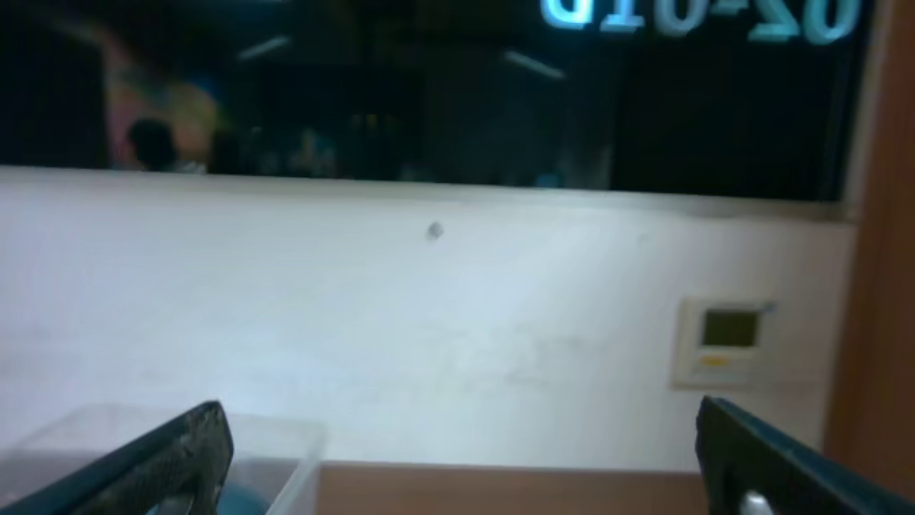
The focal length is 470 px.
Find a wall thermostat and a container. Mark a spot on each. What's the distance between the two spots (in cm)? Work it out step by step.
Wall thermostat: at (722, 324), depth ~ 62.0 cm
Container: at (275, 471), depth ~ 49.0 cm
Gap in the image plane ~ 56.8 cm
Depth gap = 62.0 - 49.0 = 13.0 cm
Distance = sqrt(gap in the image plane**2 + depth gap**2) = sqrt(56.8**2 + 13.0**2) = 58.3 cm
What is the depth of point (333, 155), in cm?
62.3
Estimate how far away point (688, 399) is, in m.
0.643
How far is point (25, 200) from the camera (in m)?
0.600
